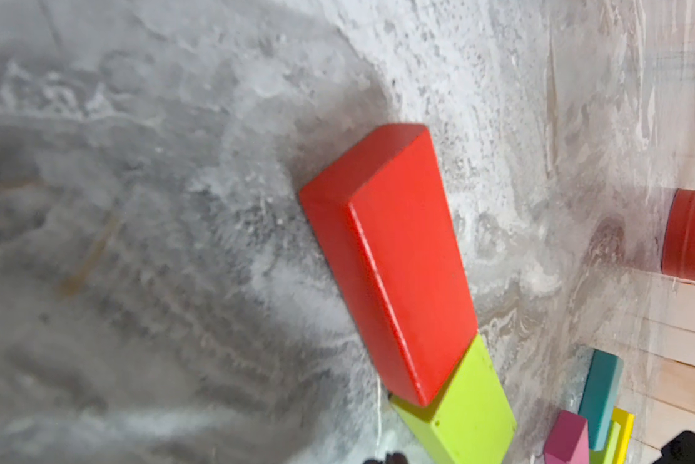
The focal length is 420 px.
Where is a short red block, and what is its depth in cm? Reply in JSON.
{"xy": [376, 206], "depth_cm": 8.1}
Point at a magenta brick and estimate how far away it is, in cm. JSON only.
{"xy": [568, 459], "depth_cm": 22.7}
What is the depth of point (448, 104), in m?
0.118
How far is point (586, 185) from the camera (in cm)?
22.1
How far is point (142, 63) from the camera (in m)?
0.061
